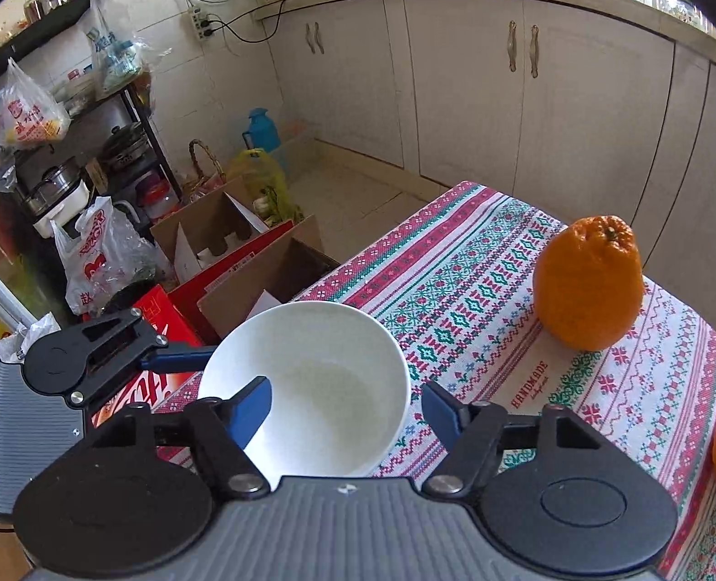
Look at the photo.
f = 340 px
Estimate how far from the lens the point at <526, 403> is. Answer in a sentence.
In camera coordinates, the point at <526, 403> has a depth of 18.6 cm.
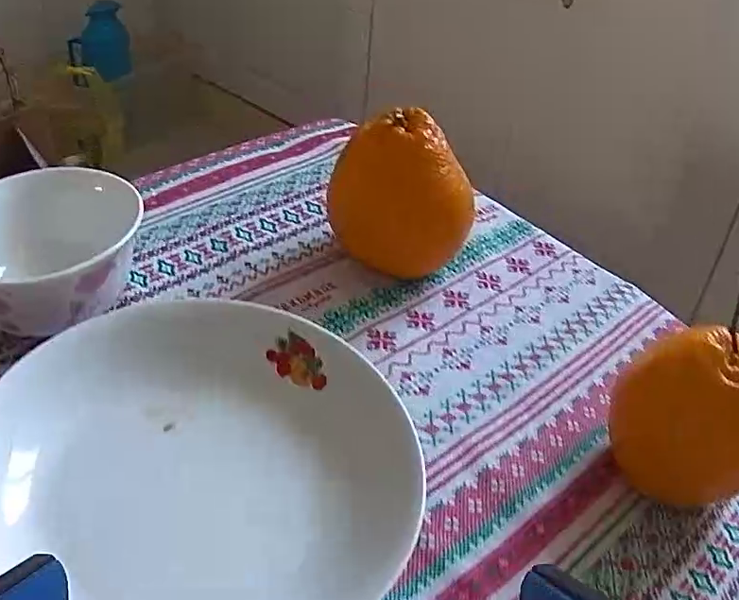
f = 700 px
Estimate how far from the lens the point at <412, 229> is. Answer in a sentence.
In camera coordinates, the point at <412, 229> has a depth of 36.5 cm.
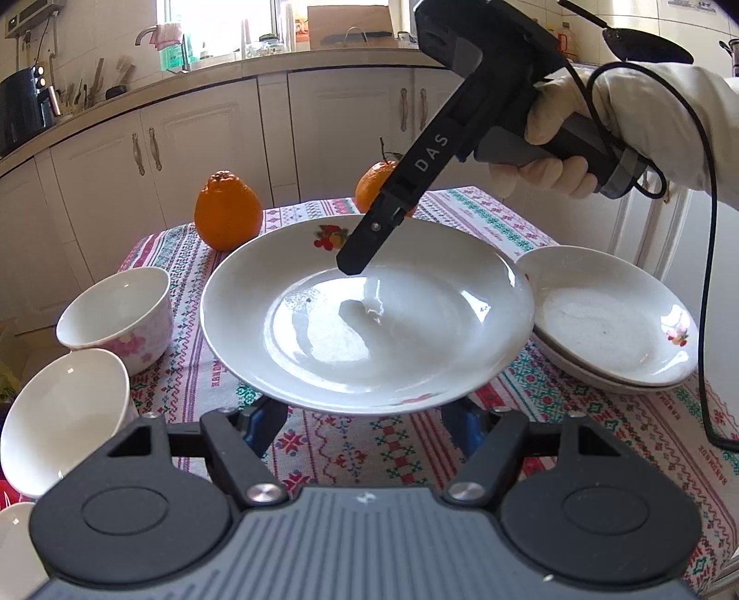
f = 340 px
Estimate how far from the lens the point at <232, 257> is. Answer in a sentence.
In camera coordinates, the point at <232, 257> has a depth of 19.3 cm.
